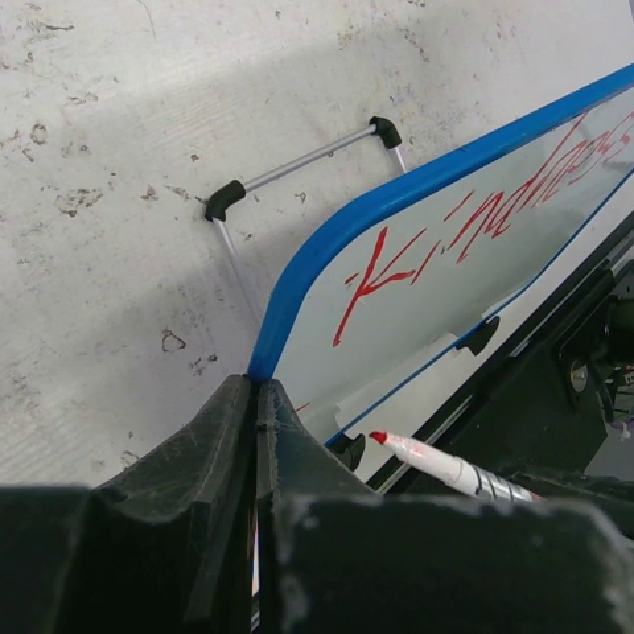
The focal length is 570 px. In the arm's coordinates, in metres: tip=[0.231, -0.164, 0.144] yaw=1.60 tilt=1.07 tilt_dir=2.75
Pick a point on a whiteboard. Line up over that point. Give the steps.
Whiteboard: pixel (436, 247)
Spot straight below the gripper: (86, 369)
Error right in the picture ≈ 0.050 m
Error up in the picture ≈ 0.040 m
Picture right, in the arm's axes = (cos(yaw), sin(yaw)) = (cos(1.60), sin(1.60)) = (-0.029, 1.000)
Picture up, in the arm's axes = (-sin(yaw), cos(yaw)) = (-1.000, -0.029)
Move = error right × picture right + error up × picture up = 0.050 × (-0.029, 1.000) + 0.040 × (-1.000, -0.029) = (-0.041, 0.049) m
Goal = tip + move = (0.231, -0.164) + (-0.041, 0.049) = (0.190, -0.115) m
Length of the move = √((-0.041)² + 0.049²) = 0.064 m
Lined up before moving (within 0.02 m)? 0.064 ≥ 0.02, so no
